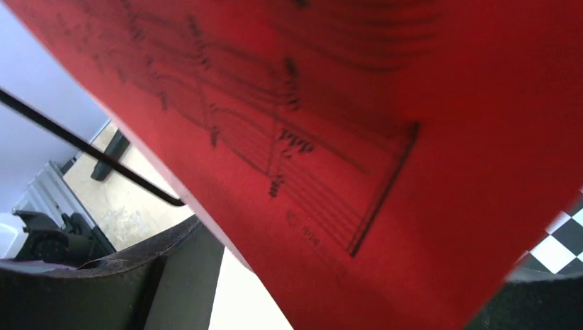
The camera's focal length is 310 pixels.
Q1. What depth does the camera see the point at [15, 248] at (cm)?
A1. Looks like 50.9 centimeters.

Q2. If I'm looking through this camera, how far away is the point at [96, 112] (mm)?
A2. Somewhere near 796 millimeters.

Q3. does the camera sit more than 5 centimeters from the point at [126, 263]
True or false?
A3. true

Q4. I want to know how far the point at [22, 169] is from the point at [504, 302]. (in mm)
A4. Around 975 millimeters, point to point.

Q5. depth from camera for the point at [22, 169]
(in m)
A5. The point at [22, 169] sits about 0.743 meters away.

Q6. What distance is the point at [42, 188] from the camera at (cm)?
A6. Its depth is about 75.5 centimeters.

